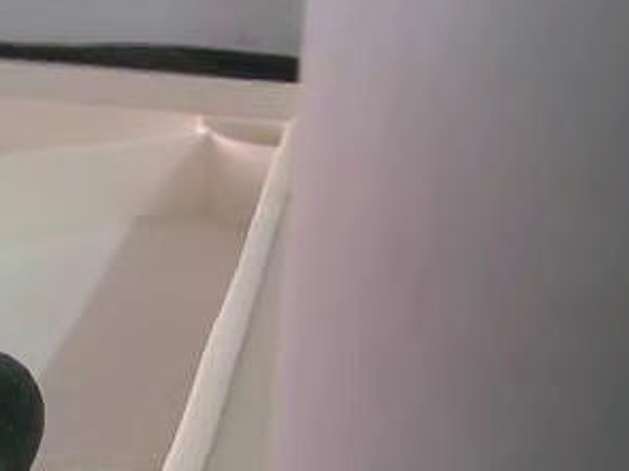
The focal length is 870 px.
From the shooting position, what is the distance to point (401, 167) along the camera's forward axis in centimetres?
4.3

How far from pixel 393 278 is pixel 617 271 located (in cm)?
1.1

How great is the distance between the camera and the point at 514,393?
0.134 ft

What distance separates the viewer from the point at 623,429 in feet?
0.131

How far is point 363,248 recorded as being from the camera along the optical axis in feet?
0.153

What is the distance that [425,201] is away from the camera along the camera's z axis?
42 mm

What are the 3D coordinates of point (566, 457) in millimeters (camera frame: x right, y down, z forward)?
(12, 10, 41)

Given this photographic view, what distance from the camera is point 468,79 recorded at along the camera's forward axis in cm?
3.9

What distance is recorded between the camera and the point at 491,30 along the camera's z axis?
1.50 inches

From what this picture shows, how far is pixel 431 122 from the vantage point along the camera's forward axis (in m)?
0.041

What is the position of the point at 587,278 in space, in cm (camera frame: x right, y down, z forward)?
(1.1, 0.2, 3.8)

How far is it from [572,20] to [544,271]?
10 millimetres

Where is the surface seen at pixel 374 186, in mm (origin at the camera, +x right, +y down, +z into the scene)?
(3, -2, 46)

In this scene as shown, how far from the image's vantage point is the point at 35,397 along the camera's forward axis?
0.277 ft
